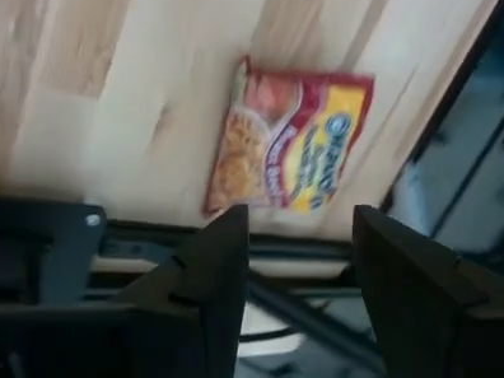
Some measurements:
Question: How far does the arm still need to advance before the fingertips are even with the packet in centimetres? Digits only.
Answer: 20.5

Question: hand lined up w/ the packet to within 1 cm? Return a boolean.
Answer: false

